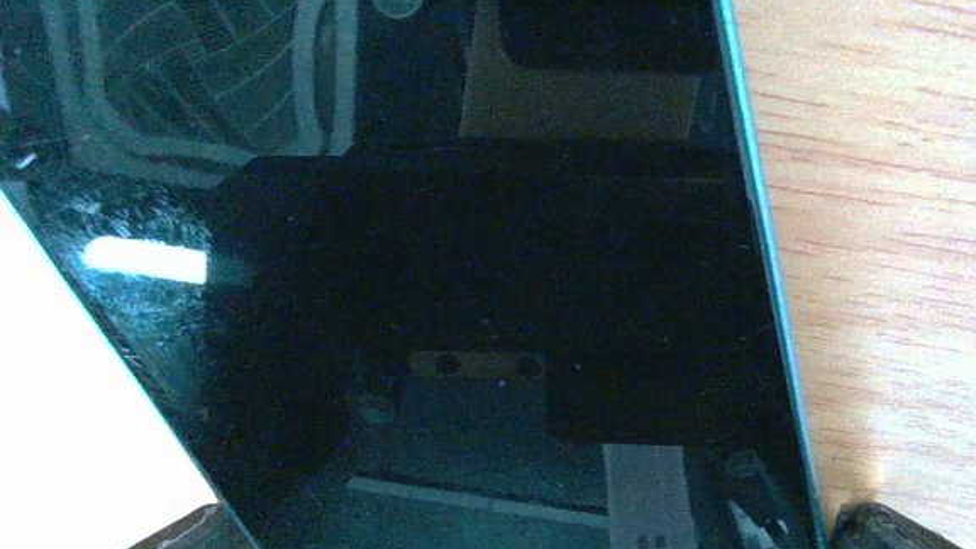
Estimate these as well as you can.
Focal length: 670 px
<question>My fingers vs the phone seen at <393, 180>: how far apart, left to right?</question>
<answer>Left 1.5 cm</answer>
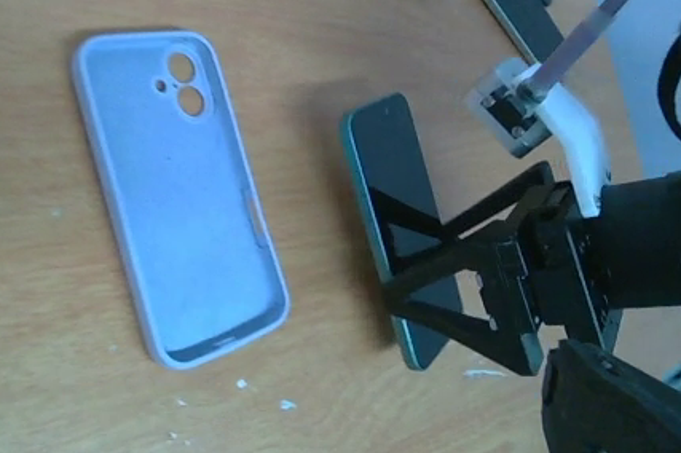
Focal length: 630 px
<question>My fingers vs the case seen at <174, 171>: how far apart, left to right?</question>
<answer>Left 3.9 cm</answer>
